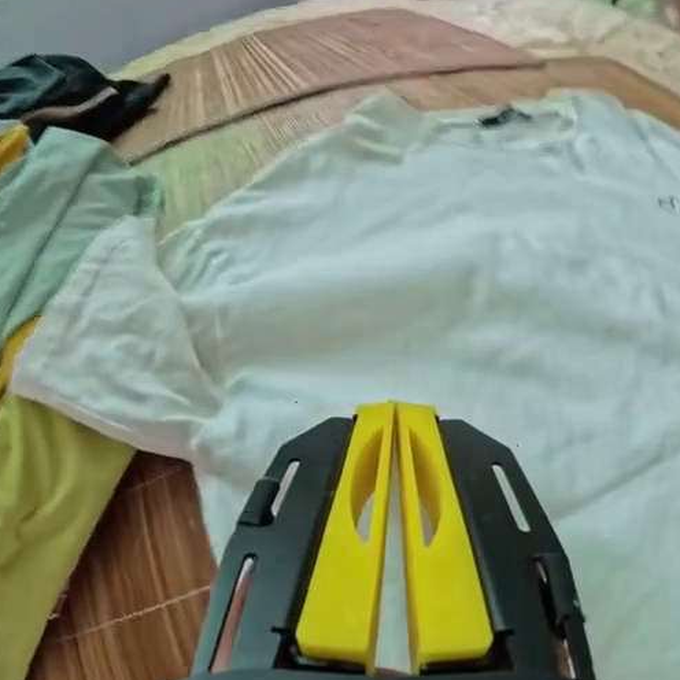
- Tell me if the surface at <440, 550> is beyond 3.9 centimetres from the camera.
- yep
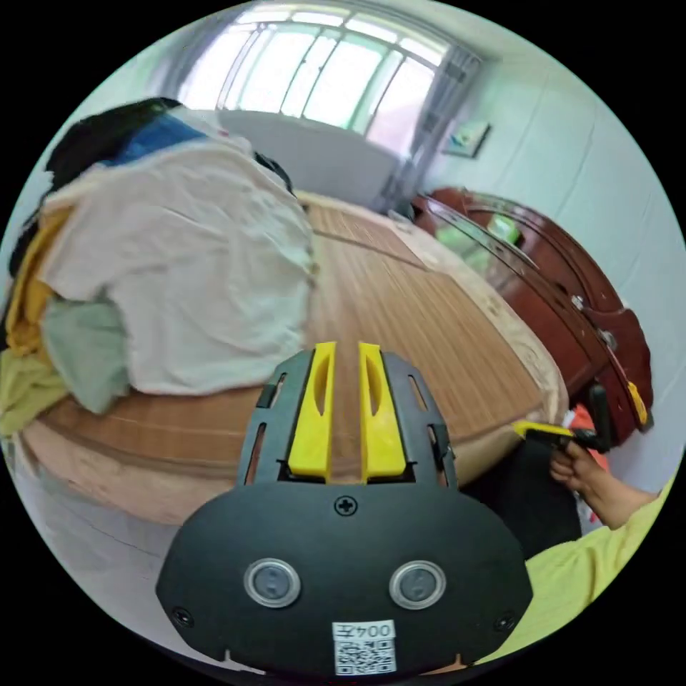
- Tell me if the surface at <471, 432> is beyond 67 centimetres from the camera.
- nope
